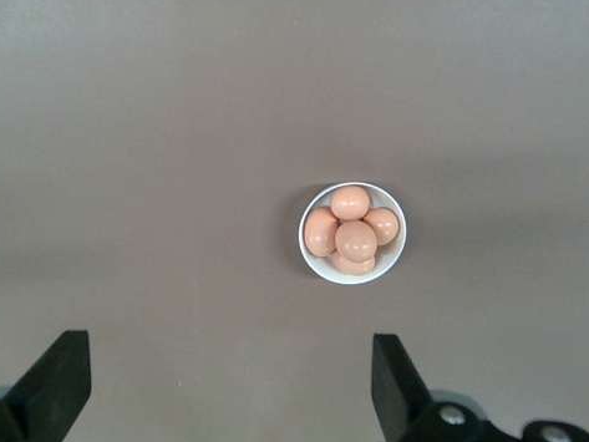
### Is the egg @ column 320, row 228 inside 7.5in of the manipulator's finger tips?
no

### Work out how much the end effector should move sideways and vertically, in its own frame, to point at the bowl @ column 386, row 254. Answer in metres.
right 0.148; down 0.080

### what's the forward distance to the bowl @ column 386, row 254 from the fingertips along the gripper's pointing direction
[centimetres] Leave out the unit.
36.9

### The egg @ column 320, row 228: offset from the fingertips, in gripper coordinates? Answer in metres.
right 0.073; down 0.048; forward 0.360

